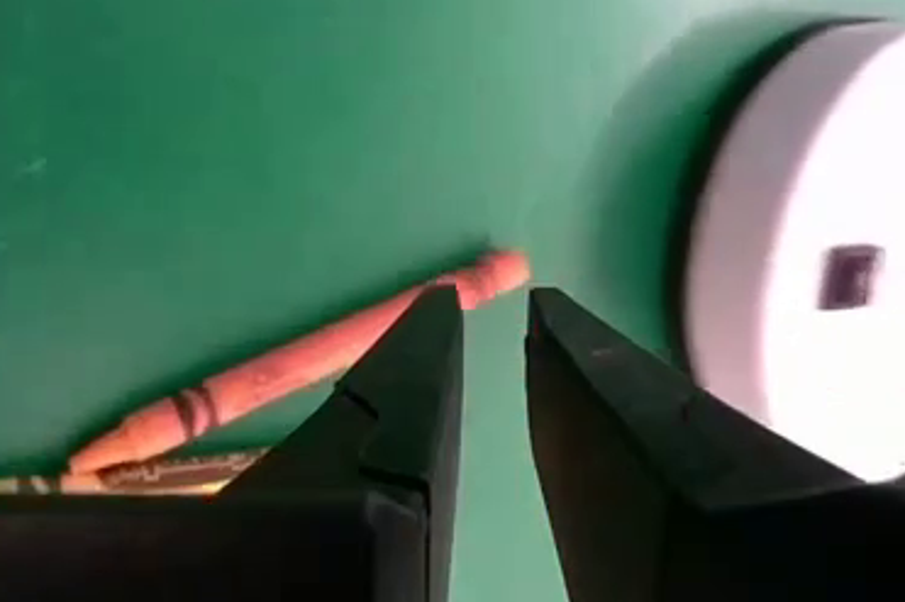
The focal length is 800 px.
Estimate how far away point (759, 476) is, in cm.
6.0
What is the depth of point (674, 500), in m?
0.061
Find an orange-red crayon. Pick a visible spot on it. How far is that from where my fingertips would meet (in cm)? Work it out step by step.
Where the fingertips would meet: at (507, 330), depth ≈ 10.9 cm
Orange-red crayon: at (306, 369), depth ≈ 15.1 cm
Forward = object depth − fingertip depth = 15.1 − 10.9 = 4.2 cm
Right of the fingertips ≈ -3.4 cm
Down from the fingertips ≈ 1.5 cm
Straight-line distance = √(forward² + right² + down²) = √(4.2² + (-3.4)² + 1.5²) = 5.6 cm
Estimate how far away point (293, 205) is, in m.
0.147
